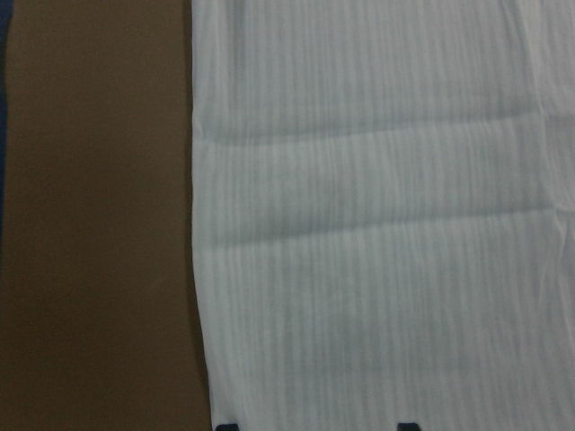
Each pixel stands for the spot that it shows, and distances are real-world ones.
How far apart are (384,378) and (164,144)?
133 mm

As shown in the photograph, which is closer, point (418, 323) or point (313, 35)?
point (418, 323)

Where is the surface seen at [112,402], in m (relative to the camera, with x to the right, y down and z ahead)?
(-0.068, 0.072, 0.162)

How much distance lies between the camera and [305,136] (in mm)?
181

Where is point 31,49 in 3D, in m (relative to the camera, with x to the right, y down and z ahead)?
(-0.115, -0.075, 0.186)

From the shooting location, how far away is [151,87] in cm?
18.4

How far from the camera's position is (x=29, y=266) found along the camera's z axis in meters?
0.170

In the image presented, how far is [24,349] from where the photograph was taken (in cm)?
16.5

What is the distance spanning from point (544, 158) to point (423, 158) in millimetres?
54

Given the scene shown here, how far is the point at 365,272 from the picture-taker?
6.77 inches

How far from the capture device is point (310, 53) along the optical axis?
18.8 centimetres

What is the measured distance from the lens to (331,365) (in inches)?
6.52

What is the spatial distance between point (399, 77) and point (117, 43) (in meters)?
0.128

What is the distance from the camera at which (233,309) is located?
0.549ft

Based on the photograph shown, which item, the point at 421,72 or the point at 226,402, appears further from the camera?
the point at 421,72

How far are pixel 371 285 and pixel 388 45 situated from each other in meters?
0.109

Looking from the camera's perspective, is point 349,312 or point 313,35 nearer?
point 349,312

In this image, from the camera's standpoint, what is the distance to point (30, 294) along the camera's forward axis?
0.168m

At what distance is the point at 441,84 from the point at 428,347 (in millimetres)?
114

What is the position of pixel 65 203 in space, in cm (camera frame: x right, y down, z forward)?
(-9.3, -0.6, 17.5)

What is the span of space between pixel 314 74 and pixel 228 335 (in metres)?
0.118
